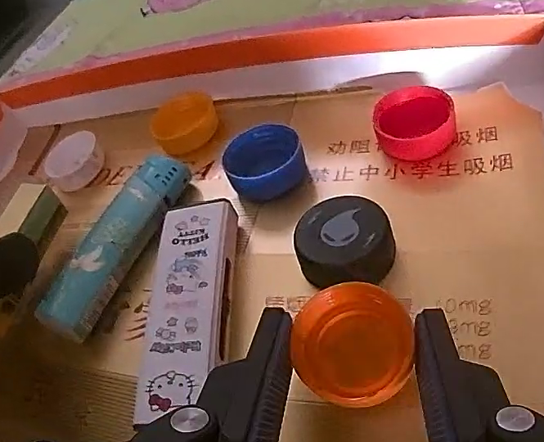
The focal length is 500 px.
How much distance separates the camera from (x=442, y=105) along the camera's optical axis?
0.17 m

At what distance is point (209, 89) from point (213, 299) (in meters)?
0.12

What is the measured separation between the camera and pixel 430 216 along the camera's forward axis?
0.511ft

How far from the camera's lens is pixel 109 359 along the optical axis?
160 millimetres

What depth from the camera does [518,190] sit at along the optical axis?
149 mm

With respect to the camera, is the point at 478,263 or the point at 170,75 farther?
the point at 170,75

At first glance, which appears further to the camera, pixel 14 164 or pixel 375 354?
pixel 14 164

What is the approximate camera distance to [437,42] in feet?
0.59

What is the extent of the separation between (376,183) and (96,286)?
10.3cm

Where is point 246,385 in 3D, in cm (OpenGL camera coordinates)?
(-0.6, -3.1, -9.4)

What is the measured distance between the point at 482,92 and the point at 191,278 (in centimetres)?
12.9

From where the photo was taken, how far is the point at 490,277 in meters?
0.14

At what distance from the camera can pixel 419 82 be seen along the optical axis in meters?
0.19

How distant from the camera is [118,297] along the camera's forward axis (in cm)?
17.5

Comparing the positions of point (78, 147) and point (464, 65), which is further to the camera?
point (78, 147)

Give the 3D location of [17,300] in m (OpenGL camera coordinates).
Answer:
(-0.105, -0.033, -0.186)

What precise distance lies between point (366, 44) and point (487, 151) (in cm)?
6.5

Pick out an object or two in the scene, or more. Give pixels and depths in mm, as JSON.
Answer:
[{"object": "orange translucent cap", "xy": [353, 345], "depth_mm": 118}]
